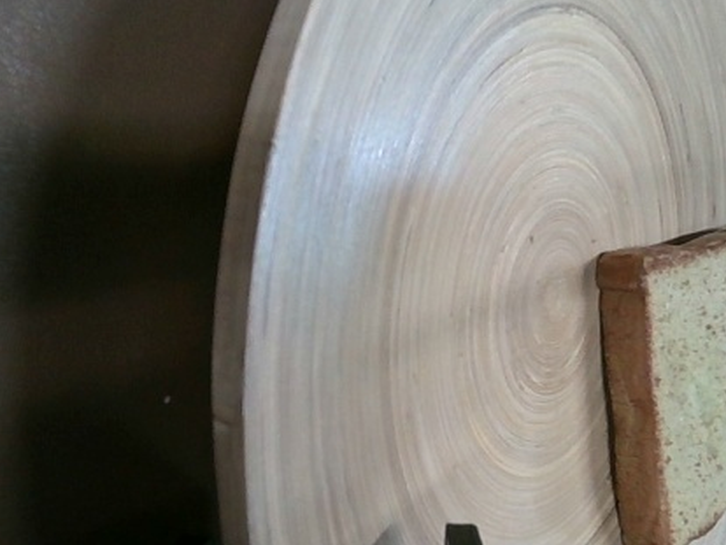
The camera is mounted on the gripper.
Q: Depth order question: does pixel 397,433 come after pixel 102,386 going away from the camera?
A: yes
Q: How much farther from the camera is pixel 448,454 than pixel 327,233?
A: 6.3cm
Q: If I drew a straight line from pixel 609,109 to pixel 448,454, how long would it be?
A: 13.2cm
Q: dist pixel 71,34 to pixel 327,233?
A: 5.6cm
Q: is pixel 134,86 nearer to camera compared to pixel 609,109
A: yes
Q: How far from the camera would you say pixel 71,34 is?
A: 11.9cm
